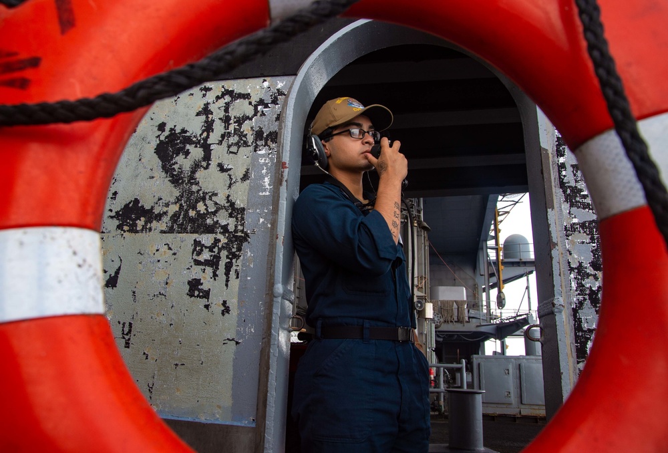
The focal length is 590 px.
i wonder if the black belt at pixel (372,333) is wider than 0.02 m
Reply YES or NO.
YES

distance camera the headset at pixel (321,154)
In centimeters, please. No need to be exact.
about 192 cm

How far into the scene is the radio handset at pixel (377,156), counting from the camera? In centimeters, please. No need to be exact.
about 197 cm

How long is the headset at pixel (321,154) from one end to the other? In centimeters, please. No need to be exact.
about 24 cm

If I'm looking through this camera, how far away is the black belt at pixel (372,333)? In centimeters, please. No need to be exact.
about 164 cm

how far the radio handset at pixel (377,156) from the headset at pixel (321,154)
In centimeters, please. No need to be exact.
about 19 cm

